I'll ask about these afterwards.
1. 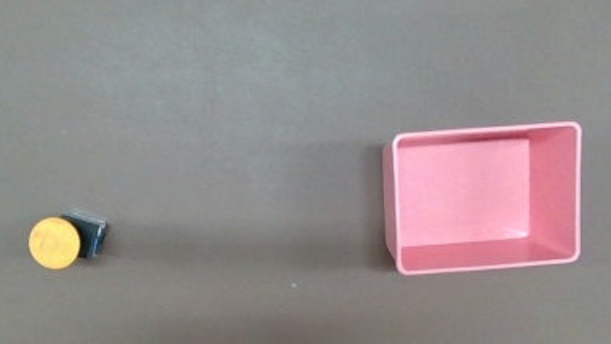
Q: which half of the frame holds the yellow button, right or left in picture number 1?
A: left
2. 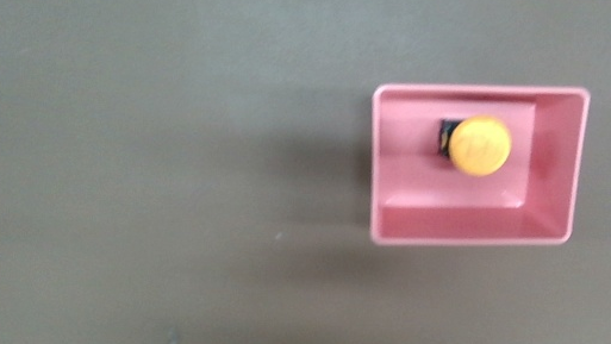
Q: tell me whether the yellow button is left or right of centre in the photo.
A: right
